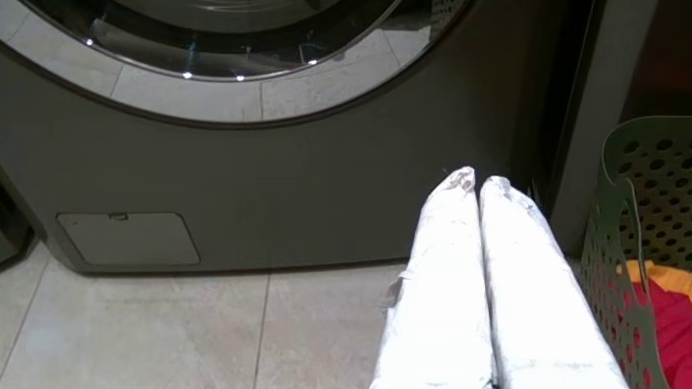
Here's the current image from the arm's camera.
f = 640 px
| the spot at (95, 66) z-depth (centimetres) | 65.9 |
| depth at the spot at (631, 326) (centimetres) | 53.5 |
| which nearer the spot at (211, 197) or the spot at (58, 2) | spot at (58, 2) |
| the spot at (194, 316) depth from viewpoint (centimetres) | 89.8 |
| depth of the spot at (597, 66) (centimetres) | 68.2 |
